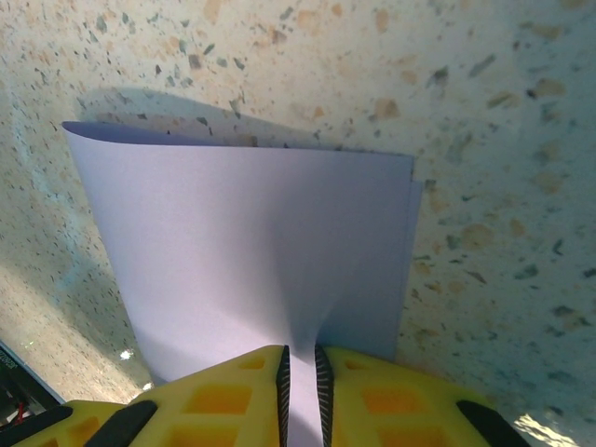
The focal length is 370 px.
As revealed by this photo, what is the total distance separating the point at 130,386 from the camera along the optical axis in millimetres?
194

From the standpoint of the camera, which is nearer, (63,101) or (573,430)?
(573,430)

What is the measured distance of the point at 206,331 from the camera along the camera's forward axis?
114mm

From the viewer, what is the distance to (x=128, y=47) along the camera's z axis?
0.08 metres

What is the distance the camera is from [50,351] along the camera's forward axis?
10.30 inches

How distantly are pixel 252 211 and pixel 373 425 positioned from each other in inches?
1.83

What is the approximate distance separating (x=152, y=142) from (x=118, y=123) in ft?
0.05

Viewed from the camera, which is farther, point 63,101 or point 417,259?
point 63,101

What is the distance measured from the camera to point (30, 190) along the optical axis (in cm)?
14.8

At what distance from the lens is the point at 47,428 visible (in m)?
0.13

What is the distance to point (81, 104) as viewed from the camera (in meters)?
0.10

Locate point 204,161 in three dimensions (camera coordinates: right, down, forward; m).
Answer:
(-0.021, -0.014, 0.080)

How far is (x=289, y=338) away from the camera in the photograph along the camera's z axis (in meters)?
0.09

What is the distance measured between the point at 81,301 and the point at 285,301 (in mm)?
136

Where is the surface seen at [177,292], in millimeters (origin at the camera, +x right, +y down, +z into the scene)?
(-37, 20, 111)

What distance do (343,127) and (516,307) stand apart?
4.1 centimetres

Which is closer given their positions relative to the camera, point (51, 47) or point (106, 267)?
point (51, 47)

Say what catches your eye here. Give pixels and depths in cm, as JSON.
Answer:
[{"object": "counter", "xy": [466, 93], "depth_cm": 5.0}]
